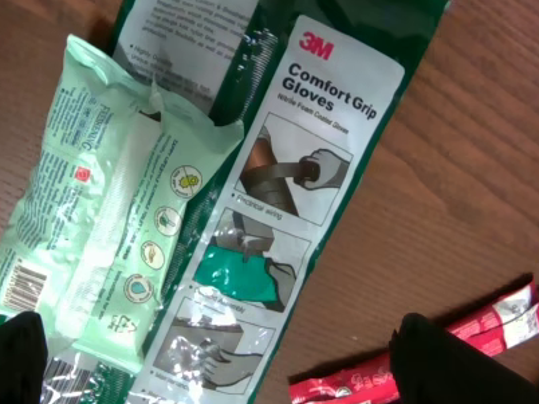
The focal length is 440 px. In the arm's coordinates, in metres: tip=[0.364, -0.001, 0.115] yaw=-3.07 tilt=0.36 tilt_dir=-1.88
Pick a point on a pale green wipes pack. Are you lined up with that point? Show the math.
Pale green wipes pack: pixel (101, 136)
Going straight down, the gripper lands at: (182, 226)
Error right in the picture ≈ -0.033 m
Error up in the picture ≈ 0.042 m
Picture right, in the arm's axes = (cos(yaw), sin(yaw)) = (cos(-3.07), sin(-3.07)) = (-0.997, -0.072)
Picture up, in the arm's axes = (-sin(yaw), cos(yaw)) = (0.072, -0.997)
Move = error right * picture right + error up * picture up = -0.033 * (-0.997, -0.072) + 0.042 * (0.072, -0.997) = (0.036, -0.039) m
Goal = tip + move = (0.364, -0.001) + (0.036, -0.039) = (0.400, -0.040) m
Length of the move = sqrt(0.036^2 + (-0.039)^2) = 0.053 m
Lined up (within 0.02 m)? 0.053 >= 0.02, so no
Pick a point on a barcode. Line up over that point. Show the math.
Barcode: pixel (27, 282)
Going straight down, the gripper lands at: (182, 226)
Error right in the picture ≈ -0.066 m
Error up in the picture ≈ -0.019 m
Picture right, in the arm's axes = (cos(yaw), sin(yaw)) = (cos(-3.07), sin(-3.07)) = (-0.997, -0.072)
Picture up, in the arm's axes = (-sin(yaw), cos(yaw)) = (0.072, -0.997)
Move = error right * picture right + error up * picture up = -0.066 * (-0.997, -0.072) + (-0.019) * (0.072, -0.997) = (0.064, 0.024) m
Goal = tip + move = (0.364, -0.001) + (0.064, 0.024) = (0.428, 0.023) m
Length of the move = sqrt(0.064^2 + 0.024^2) = 0.068 m
Lined up before the move (within 0.02 m)? 0.068 >= 0.02, so no
